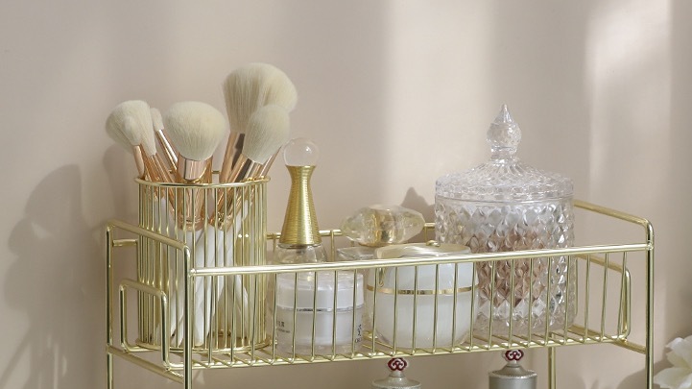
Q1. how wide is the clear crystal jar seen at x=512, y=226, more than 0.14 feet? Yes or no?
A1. Yes.

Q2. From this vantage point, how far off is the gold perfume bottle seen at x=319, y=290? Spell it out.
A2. Five feet.

